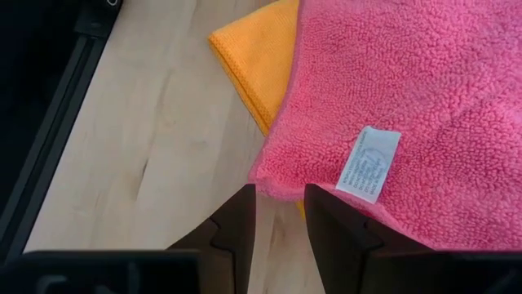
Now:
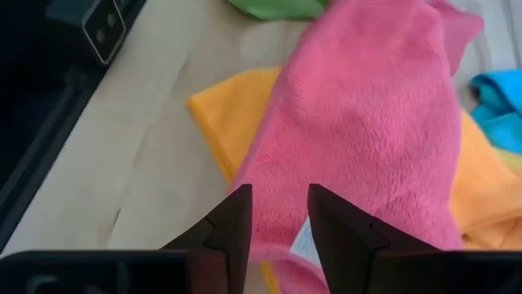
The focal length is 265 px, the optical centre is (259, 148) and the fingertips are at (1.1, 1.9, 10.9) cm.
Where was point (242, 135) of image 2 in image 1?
[272, 69]
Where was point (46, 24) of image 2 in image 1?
out of view
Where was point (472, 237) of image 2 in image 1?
out of view
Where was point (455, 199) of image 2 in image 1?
out of view
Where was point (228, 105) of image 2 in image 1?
[255, 37]
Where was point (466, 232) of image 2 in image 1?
out of view
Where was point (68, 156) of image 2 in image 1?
[88, 113]
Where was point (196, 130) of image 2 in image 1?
[220, 69]
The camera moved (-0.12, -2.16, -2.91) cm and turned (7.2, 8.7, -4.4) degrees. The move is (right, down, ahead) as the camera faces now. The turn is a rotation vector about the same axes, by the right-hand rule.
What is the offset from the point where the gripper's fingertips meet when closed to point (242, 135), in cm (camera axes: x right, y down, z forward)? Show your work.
Same point in image 1: (272, 69)
Lens distortion: small
Without the rotation = (272, 69) rotated by (-7.2, -8.7, 4.4) degrees = (236, 104)
Parallax in y = 104 - 135 = -31 px
Pixels from centre = 104 - 148 = -44 px
Depth = (focal length * move down - pixels from centre * move ahead) / parallax = (265 * (-2.16) - (-44) * (-2.91)) / (-31) = (-572.4 - 128.04) / (-31) = -700.44 / (-31) = 22.6 cm
Right of the camera = (x - centre x) * depth / focal length = (242 - 259) * 22.6 / 265 = -1.4 cm
Down from the camera = (y - centre y) * depth / focal length = (135 - 148) * 22.6 / 265 = -1.1 cm
Offset = (right, down, depth) - fingertips = (-1.4, -1.1, 22.6) - (1.1, 1.9, 10.9) = (-2.5, -3.0, 11.7) cm
Between the fingers? no
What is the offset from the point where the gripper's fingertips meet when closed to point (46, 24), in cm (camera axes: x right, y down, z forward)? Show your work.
Same point in image 1: out of view, so can't triangulate
Depth ≈ 18.2 cm
Right of the camera ≈ -14.8 cm
Down from the camera ≈ -8.7 cm
Offset = (right, down, depth) - fingertips = (-14.8, -8.7, 18.2) - (1.1, 1.9, 10.9) = (-15.9, -10.6, 7.3) cm
Between the fingers? no
